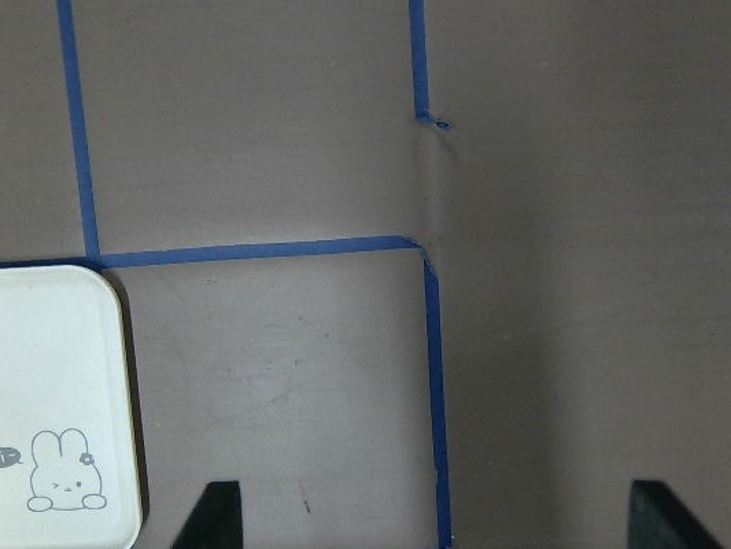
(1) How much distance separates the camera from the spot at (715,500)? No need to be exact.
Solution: ~47 centimeters.
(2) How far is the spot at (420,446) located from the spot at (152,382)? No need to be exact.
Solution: ~20 centimeters.
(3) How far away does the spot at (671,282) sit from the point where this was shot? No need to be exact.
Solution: ~45 centimeters.
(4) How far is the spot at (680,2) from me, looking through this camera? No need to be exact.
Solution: ~42 centimeters.
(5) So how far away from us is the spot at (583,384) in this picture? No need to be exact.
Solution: ~46 centimeters.
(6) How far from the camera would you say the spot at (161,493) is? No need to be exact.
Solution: ~49 centimeters.
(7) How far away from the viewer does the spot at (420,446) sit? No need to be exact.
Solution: ~47 centimeters.
